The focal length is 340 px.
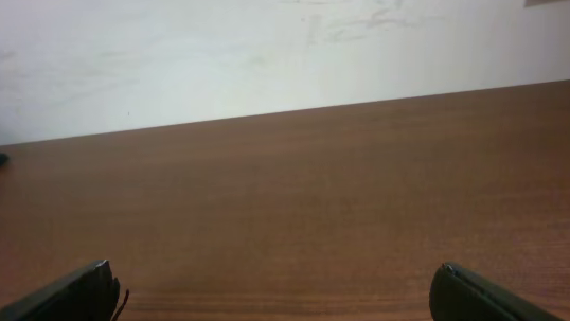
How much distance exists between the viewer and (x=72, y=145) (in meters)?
0.64

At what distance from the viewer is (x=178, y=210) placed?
41.4 cm

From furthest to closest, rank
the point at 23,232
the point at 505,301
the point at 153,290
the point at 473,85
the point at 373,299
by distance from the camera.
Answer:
1. the point at 473,85
2. the point at 23,232
3. the point at 153,290
4. the point at 373,299
5. the point at 505,301

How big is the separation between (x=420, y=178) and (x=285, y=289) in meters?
0.21

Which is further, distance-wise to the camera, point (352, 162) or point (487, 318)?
point (352, 162)

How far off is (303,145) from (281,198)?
0.12 m

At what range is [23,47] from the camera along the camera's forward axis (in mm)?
576

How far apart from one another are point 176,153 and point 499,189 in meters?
0.44

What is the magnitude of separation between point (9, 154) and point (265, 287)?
2.094ft

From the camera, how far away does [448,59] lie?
1.862ft

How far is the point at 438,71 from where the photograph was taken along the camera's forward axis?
57.8 cm

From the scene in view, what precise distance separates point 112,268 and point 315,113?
39.1cm

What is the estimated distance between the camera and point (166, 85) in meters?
0.61

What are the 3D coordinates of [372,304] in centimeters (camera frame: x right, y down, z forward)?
(6.9, 11.3, 27.5)

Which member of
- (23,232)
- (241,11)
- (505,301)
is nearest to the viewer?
(505,301)

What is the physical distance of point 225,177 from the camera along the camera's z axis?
1.520 feet

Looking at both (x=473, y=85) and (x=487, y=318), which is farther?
(x=473, y=85)

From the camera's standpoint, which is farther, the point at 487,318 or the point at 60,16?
the point at 60,16

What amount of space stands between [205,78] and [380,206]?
384 mm

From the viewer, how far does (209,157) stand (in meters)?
0.52

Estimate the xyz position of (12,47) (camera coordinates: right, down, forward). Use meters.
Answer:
(-0.480, -0.199, 0.577)

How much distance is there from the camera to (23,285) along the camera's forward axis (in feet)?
1.12

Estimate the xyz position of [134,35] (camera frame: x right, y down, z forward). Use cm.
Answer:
(-25.4, -21.0, 56.1)
